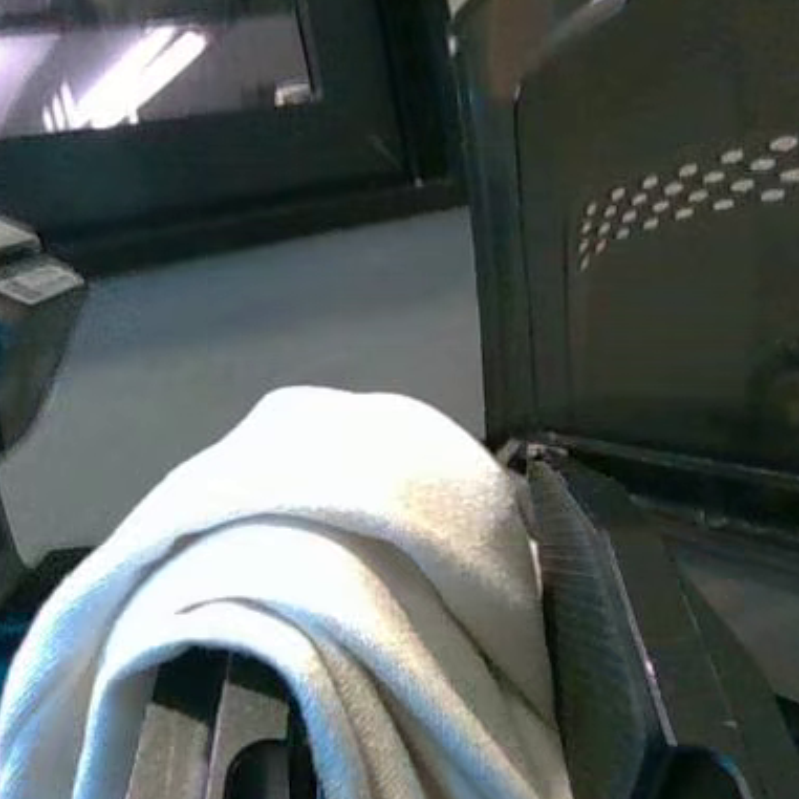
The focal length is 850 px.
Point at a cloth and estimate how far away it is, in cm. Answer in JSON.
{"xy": [344, 544], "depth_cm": 8.5}
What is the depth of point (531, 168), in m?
0.485
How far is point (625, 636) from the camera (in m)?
0.071
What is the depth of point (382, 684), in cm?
7.4
